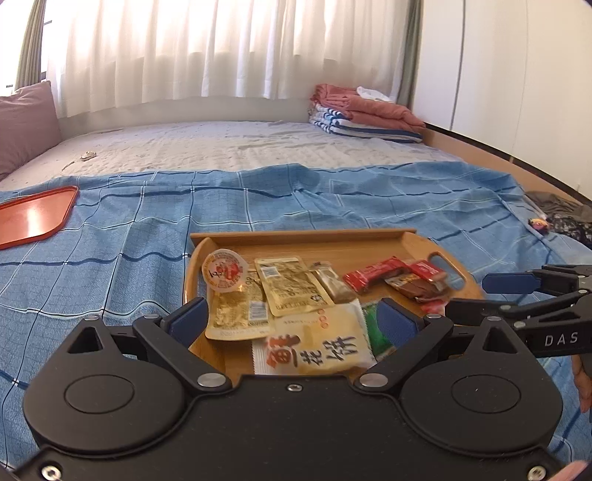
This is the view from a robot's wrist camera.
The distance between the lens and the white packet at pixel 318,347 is 222 millimetres.
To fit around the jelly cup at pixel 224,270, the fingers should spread 51 millimetres.
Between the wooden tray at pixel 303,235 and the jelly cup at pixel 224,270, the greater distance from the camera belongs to the wooden tray.
